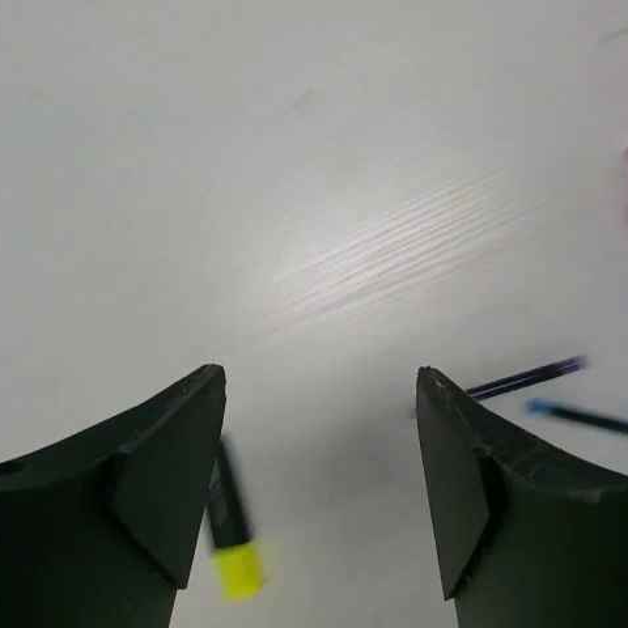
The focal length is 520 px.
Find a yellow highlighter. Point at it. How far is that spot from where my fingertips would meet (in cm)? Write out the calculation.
Where the fingertips would meet: at (318, 376), depth ≈ 14.9 cm
Yellow highlighter: at (234, 552), depth ≈ 34.3 cm
Ahead = object depth - fingertip depth = 34.3 - 14.9 = 19.4 cm
Right of the fingertips ≈ -6.3 cm
Down from the fingertips ≈ 14.0 cm
Straight-line distance = sqrt(ahead^2 + right^2 + down^2) = sqrt(19.4^2 + (-6.3)^2 + 14.0^2) = 24.7 cm
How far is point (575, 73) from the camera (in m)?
0.329
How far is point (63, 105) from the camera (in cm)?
35.6
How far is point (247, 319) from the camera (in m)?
0.346
